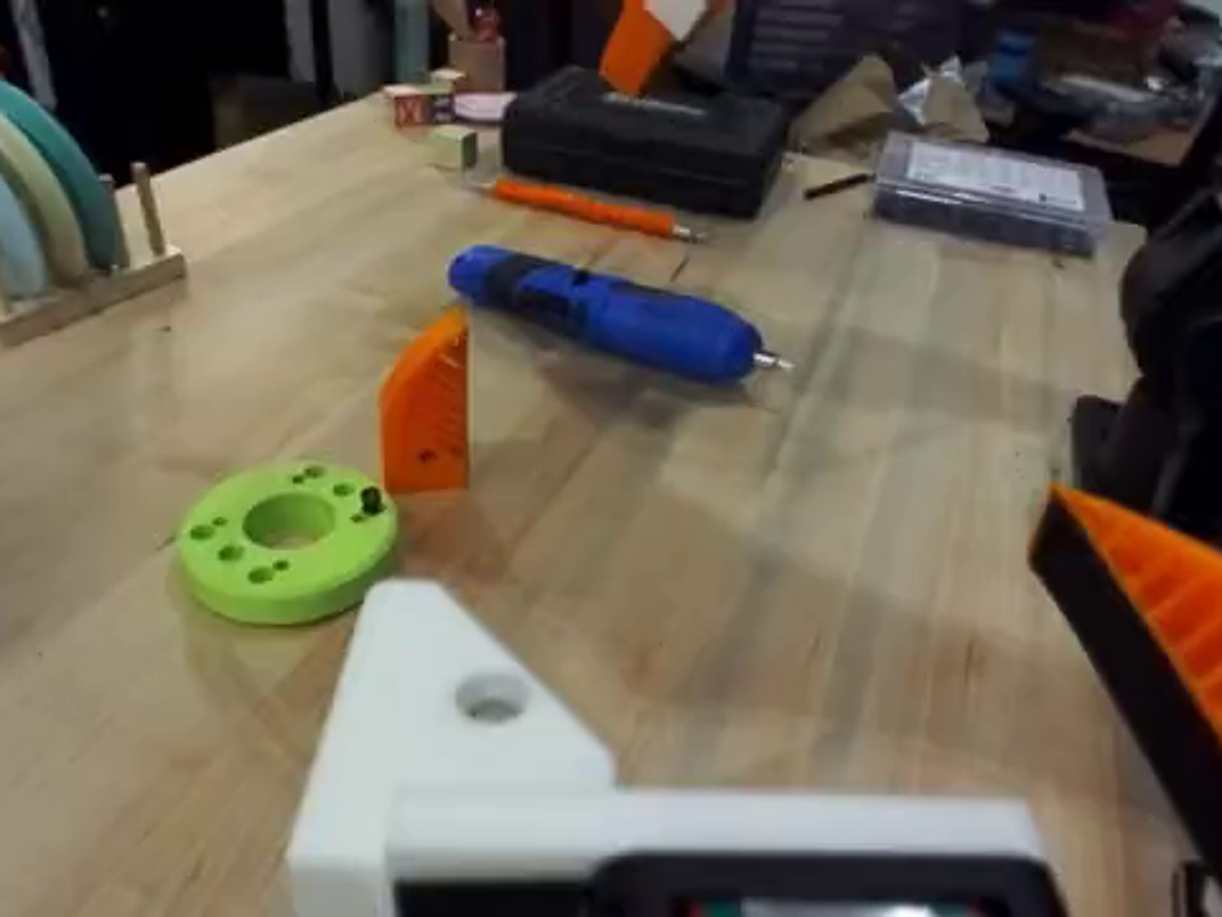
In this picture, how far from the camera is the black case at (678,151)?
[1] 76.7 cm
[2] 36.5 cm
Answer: 1
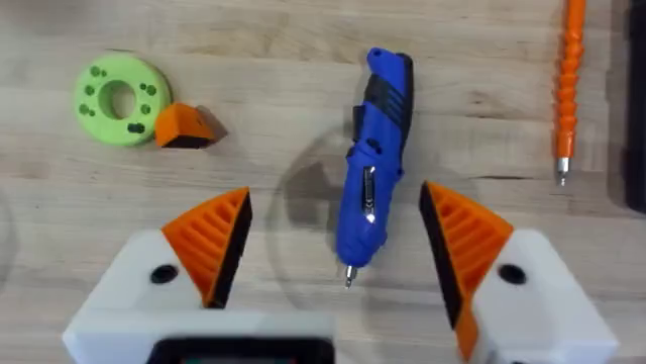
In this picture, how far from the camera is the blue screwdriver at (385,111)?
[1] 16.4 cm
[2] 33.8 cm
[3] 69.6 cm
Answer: 2
